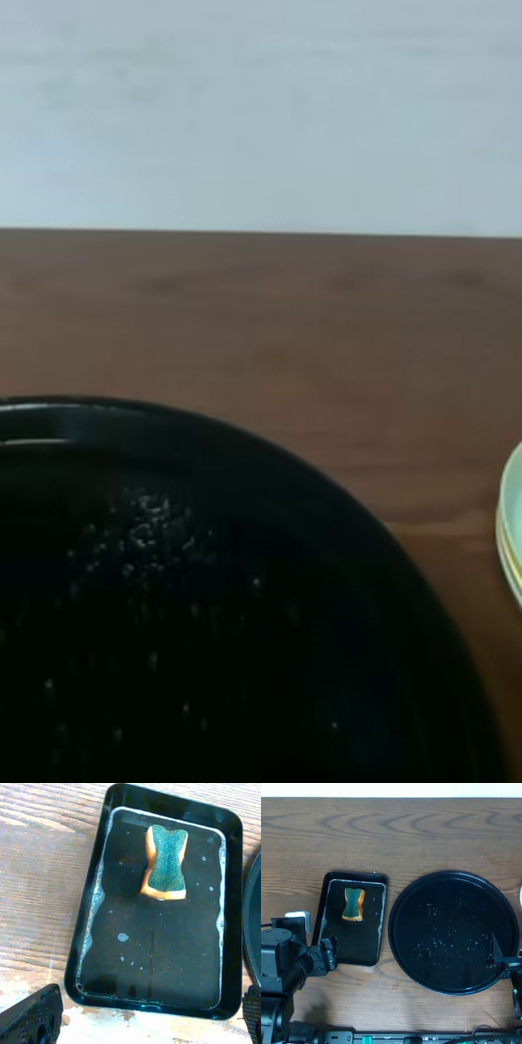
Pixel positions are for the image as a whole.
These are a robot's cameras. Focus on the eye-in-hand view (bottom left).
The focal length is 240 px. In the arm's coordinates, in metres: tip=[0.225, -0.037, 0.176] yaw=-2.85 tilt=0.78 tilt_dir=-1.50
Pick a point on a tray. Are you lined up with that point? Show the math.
Tray: pixel (83, 942)
Where the gripper would land if it went straight down: (117, 990)
Error right in the image ~ -0.042 m
Error up in the image ~ 0.050 m
Image right, in the arm's axes = (cos(yaw), sin(yaw)) = (cos(-2.85), sin(-2.85)) = (-0.958, -0.287)
Image up, in the arm's axes = (-sin(yaw), cos(yaw)) = (0.287, -0.958)
Move = error right * image right + error up * image up = -0.042 * (-0.958, -0.287) + 0.050 * (0.287, -0.958) = (0.055, -0.036) m
Goal = tip + move = (0.225, -0.037) + (0.055, -0.036) = (0.280, -0.073) m
Distance to move = sqrt(0.055**2 + (-0.036)**2) = 0.066 m
Lined up (within 0.02 m)? 0.066 >= 0.02, so no
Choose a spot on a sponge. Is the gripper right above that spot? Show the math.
Sponge: pixel (166, 863)
Where the gripper would land if it went straight down: (117, 990)
Error right in the image ~ 0.048 m
Error up in the image ~ 0.150 m
Image right, in the arm's axes = (cos(yaw), sin(yaw)) = (cos(-2.85), sin(-2.85)) = (-0.958, -0.287)
Image up, in the arm's axes = (-sin(yaw), cos(yaw)) = (0.287, -0.958)
Move = error right * image right + error up * image up = 0.048 * (-0.958, -0.287) + 0.150 * (0.287, -0.958) = (-0.003, -0.157) m
Goal = tip + move = (0.225, -0.037) + (-0.003, -0.157) = (0.222, -0.194) m
Distance to move = sqrt((-0.003)**2 + (-0.157)**2) = 0.157 m
Lined up (within 0.02 m)? 0.157 >= 0.02, so no
